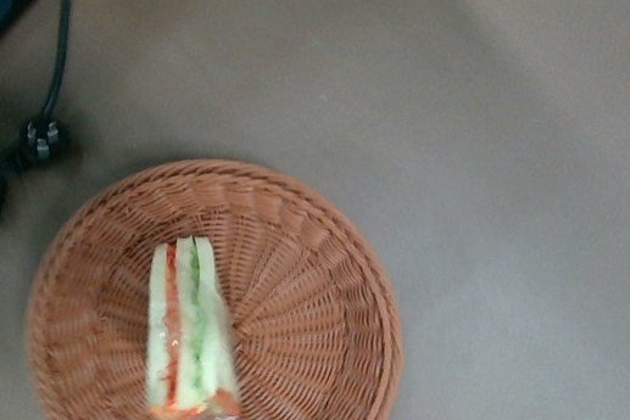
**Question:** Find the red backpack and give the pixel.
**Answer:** red backpack not found

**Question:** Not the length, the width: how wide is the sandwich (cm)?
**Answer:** around 6.1 cm

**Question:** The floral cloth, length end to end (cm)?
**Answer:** not in frame

